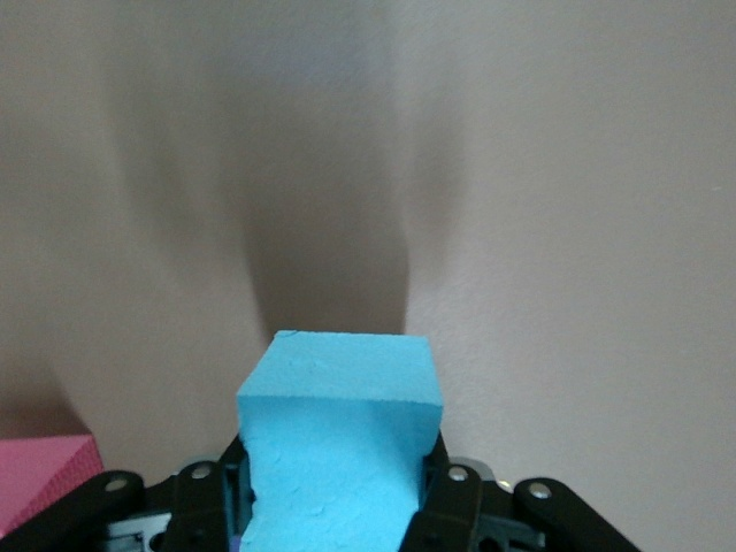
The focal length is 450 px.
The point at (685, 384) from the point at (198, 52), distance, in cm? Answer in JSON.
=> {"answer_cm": 27.0}
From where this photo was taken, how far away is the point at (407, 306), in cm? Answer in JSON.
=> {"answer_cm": 20.9}
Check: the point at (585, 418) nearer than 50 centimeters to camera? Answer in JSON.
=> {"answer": true}
